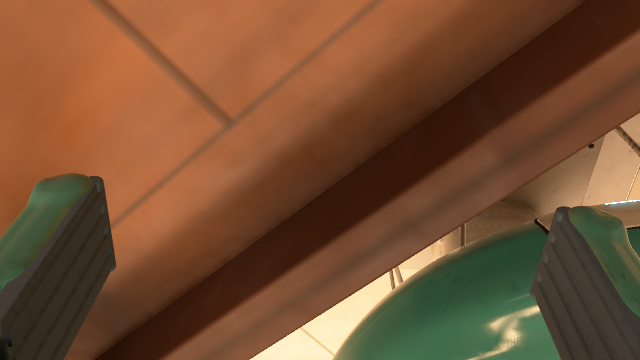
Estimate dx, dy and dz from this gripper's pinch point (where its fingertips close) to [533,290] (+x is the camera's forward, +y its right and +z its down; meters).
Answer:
(0.002, 0.047, 0.013)

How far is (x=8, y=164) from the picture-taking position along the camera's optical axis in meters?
0.225

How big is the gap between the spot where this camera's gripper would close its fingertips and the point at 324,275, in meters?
0.065

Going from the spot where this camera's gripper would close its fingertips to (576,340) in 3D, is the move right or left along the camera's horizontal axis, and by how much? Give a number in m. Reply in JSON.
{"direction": "right", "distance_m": 0.048}

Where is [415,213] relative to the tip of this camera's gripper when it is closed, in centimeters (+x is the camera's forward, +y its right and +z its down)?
(4.8, 2.7, -0.2)

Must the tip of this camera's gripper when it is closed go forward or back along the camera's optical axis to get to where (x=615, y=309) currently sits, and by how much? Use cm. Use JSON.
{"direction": "back", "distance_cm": 3.2}

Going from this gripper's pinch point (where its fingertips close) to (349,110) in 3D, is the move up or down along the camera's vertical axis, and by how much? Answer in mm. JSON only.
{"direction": "up", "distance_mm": 36}

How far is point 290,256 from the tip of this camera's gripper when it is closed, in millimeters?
70

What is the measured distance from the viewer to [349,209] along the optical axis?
0.197 m

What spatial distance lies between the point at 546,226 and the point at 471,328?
78mm

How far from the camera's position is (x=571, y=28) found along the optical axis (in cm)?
17.6

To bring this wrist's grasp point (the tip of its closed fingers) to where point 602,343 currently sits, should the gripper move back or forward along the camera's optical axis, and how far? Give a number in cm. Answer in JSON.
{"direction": "back", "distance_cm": 3.0}

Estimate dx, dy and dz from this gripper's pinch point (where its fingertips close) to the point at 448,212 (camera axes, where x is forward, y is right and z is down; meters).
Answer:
(0.047, 0.037, -0.002)

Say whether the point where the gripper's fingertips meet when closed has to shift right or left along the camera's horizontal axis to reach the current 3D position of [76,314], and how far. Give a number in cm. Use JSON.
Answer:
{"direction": "left", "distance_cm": 5.0}

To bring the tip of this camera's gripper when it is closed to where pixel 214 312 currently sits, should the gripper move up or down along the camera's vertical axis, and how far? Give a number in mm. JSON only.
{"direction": "down", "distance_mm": 35}

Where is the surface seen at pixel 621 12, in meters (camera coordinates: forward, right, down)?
(0.164, 0.082, -0.045)

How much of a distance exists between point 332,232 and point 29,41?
118 mm

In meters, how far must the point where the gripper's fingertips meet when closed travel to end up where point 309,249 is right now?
0.063

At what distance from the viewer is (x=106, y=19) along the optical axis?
0.641 feet

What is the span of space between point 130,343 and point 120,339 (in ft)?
0.076
